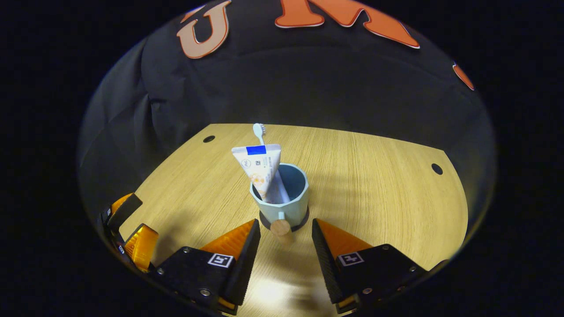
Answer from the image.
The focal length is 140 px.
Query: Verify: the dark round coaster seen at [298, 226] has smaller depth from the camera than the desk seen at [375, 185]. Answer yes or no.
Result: yes
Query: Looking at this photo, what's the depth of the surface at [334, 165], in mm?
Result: around 339 millimetres
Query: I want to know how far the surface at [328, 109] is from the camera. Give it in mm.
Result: around 388 millimetres
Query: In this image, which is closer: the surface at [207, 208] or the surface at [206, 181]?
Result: the surface at [207, 208]
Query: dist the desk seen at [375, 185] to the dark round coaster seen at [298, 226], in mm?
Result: around 199 millimetres
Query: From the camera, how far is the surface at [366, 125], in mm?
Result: around 388 millimetres
